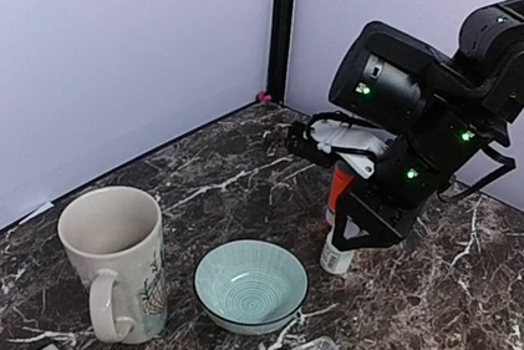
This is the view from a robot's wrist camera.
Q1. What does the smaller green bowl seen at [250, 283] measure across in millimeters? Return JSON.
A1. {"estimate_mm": 110}

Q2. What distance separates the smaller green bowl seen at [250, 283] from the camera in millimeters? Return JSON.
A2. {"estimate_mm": 454}

